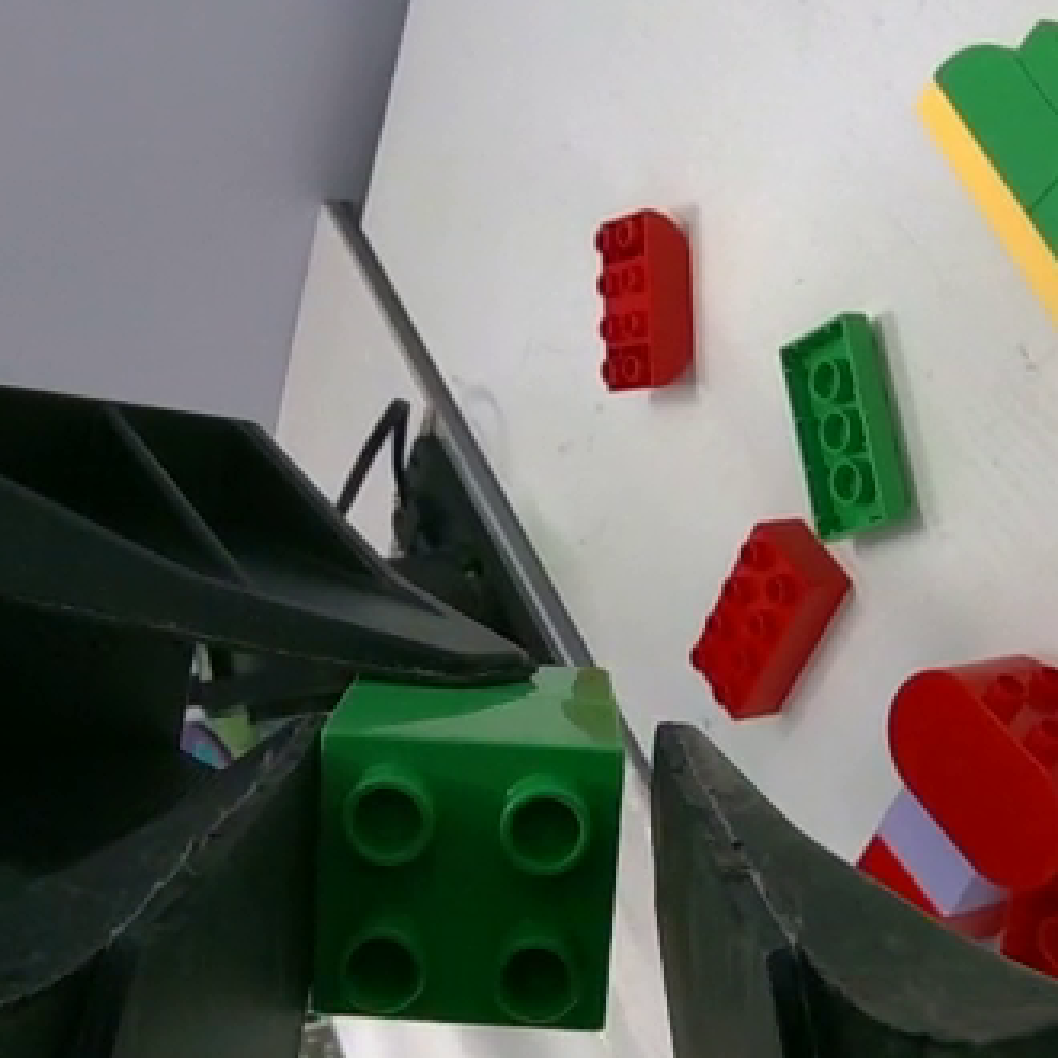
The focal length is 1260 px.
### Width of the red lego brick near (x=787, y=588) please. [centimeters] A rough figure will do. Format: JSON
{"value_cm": 3}

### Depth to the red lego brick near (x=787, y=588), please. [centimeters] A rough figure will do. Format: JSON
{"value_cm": 40}

